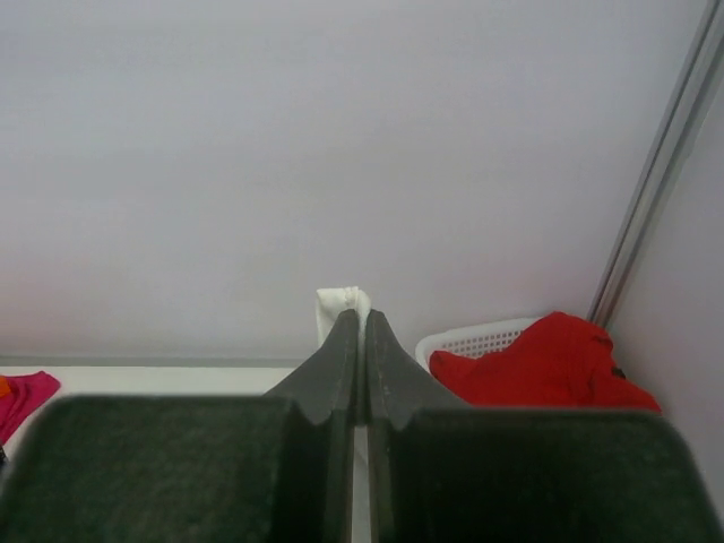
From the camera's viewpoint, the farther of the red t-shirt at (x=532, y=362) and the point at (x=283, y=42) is the red t-shirt at (x=532, y=362).
